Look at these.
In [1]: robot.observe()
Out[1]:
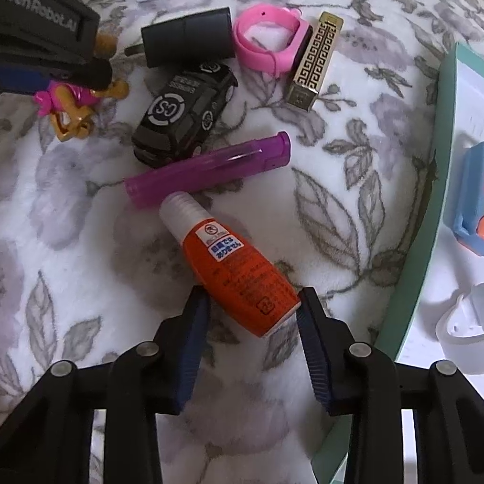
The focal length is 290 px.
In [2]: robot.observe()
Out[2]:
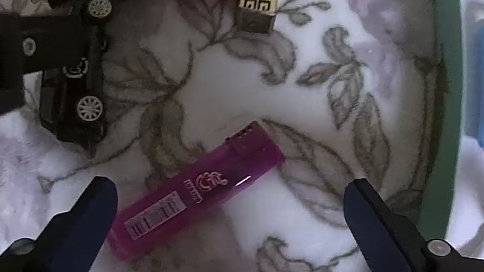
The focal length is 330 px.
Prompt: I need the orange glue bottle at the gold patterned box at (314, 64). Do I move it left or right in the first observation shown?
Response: right

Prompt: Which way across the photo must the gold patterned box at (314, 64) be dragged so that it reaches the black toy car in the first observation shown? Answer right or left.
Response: left

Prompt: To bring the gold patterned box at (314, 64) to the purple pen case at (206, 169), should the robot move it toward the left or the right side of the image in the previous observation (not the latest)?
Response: left

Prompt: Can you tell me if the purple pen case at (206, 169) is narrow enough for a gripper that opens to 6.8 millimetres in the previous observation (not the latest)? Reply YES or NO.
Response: NO.

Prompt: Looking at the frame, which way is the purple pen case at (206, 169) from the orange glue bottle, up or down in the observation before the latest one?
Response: up

